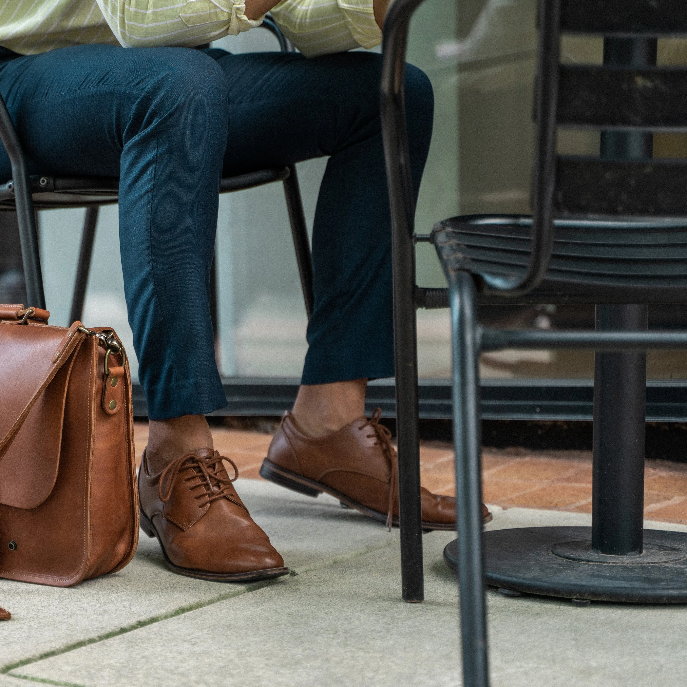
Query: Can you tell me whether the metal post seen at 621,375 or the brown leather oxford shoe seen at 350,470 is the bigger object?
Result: The metal post
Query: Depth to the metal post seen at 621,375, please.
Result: Roughly 1.97 m
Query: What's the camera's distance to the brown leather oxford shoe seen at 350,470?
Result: Roughly 2.29 m
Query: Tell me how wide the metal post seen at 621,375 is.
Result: Roughly 0.06 m
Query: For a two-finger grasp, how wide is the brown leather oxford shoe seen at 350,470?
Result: Roughly 0.12 m
